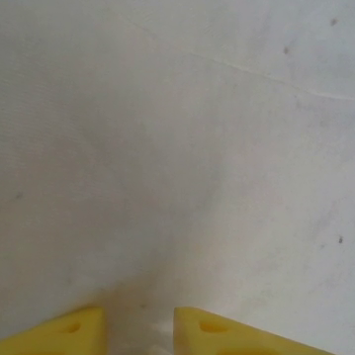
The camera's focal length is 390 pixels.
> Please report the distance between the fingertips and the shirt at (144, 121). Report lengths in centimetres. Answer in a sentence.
The gap from the gripper tips to the shirt at (144, 121) is around 5.0 centimetres.
